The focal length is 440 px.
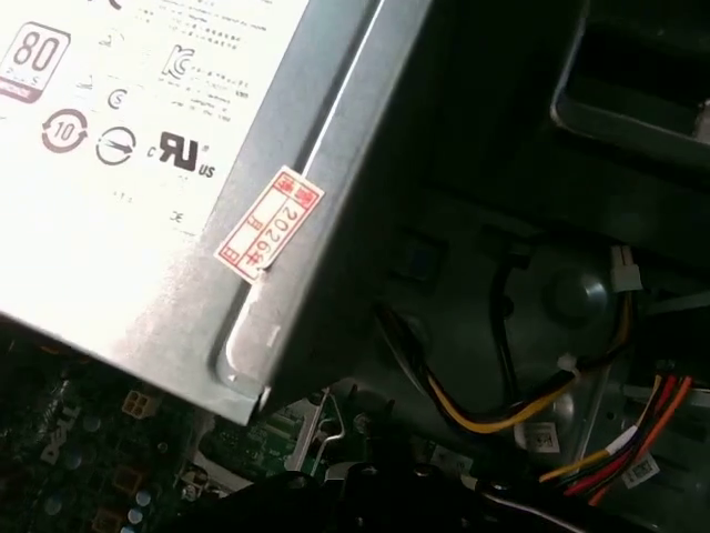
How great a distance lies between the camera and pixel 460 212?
0.211 meters

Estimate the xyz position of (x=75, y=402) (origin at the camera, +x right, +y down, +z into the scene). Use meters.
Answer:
(-0.126, 0.059, 0.196)

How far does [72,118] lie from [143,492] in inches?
6.74

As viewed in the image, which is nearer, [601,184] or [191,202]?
[191,202]

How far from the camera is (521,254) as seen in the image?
0.669 ft

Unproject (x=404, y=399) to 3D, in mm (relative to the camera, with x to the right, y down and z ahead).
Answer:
(22, 57, 196)

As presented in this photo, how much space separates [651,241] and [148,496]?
9.15 inches

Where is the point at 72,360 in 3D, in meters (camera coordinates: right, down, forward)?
(-0.130, 0.040, 0.199)

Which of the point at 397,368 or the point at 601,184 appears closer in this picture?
the point at 601,184

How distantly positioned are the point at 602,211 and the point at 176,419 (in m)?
0.197

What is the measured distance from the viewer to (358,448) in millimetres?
185

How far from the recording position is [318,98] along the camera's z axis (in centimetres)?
5.9

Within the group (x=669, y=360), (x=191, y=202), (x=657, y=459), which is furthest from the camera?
(x=657, y=459)

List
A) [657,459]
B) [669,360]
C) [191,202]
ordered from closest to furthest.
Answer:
1. [191,202]
2. [669,360]
3. [657,459]

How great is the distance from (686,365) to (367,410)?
119 mm

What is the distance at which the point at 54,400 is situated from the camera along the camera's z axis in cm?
19.7

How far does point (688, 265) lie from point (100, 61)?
218 mm

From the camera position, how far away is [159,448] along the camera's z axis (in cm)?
18.9

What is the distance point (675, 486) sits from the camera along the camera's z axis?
0.582 ft

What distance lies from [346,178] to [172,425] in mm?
175

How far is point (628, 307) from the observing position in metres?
0.184

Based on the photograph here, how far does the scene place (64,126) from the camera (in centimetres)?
6.1
